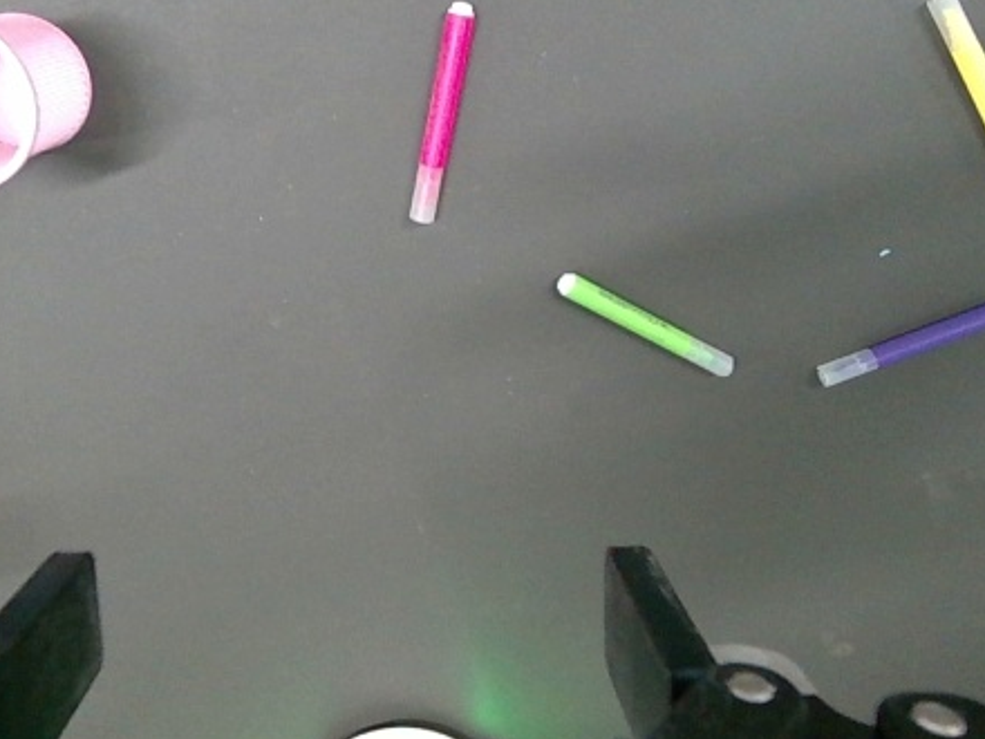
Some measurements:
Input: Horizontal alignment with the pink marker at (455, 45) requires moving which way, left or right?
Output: Right
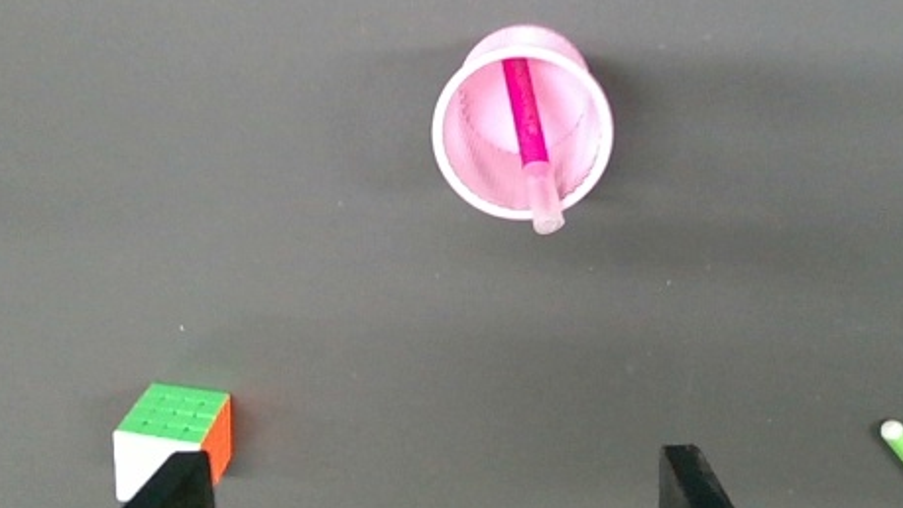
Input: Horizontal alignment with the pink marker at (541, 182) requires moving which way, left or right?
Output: Right
